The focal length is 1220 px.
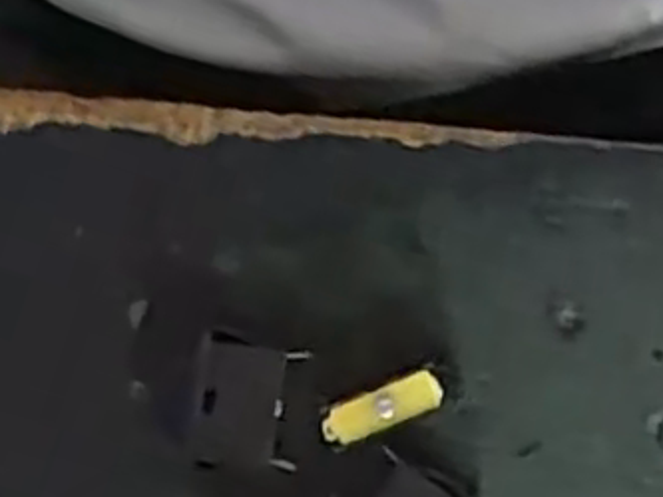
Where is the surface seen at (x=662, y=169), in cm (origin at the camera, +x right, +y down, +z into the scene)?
(8.9, -2.1, 32.0)

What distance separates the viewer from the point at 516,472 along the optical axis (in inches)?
12.79

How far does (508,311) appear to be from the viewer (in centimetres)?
32.4

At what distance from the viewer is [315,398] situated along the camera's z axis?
32.5cm

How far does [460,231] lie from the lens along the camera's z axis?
0.325 meters

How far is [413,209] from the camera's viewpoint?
12.85 inches

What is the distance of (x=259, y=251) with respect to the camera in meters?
0.335

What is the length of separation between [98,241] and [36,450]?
0.189 feet

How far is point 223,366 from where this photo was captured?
0.323m

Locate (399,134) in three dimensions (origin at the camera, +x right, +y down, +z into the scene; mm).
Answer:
(19, -31, 331)

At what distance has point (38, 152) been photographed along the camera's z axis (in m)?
0.343

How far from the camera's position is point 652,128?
553 mm

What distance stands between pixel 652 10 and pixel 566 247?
16.7 centimetres

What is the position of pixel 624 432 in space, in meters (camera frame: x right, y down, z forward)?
(0.077, 0.048, 0.321)

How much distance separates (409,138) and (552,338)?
0.066 m
